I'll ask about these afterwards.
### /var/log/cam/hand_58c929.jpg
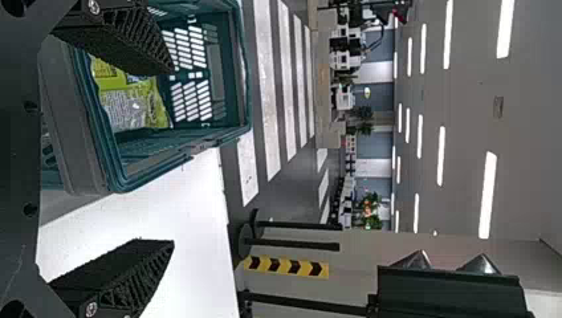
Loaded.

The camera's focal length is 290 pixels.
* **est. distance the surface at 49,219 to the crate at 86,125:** 16 centimetres
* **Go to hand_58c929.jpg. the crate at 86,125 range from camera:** 20 centimetres
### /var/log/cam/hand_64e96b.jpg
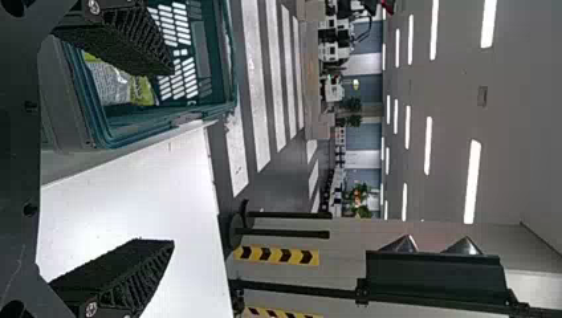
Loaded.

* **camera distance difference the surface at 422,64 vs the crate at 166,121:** 631 centimetres
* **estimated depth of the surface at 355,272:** 249 centimetres
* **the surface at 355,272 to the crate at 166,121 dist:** 253 centimetres
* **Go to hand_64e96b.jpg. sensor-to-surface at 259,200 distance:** 348 centimetres
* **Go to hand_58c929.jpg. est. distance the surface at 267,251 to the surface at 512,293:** 189 centimetres
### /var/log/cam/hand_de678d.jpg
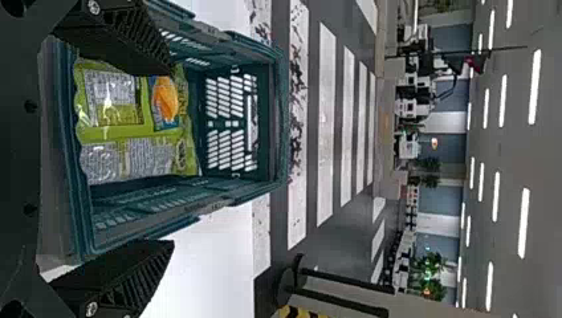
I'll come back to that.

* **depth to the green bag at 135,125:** 34 centimetres
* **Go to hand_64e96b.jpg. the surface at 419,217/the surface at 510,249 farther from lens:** The surface at 419,217
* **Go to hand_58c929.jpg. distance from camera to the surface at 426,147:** 739 centimetres
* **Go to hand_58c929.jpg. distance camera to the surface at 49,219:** 30 centimetres
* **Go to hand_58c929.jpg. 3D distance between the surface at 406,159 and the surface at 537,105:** 780 centimetres
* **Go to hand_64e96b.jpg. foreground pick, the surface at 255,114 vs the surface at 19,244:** The surface at 19,244
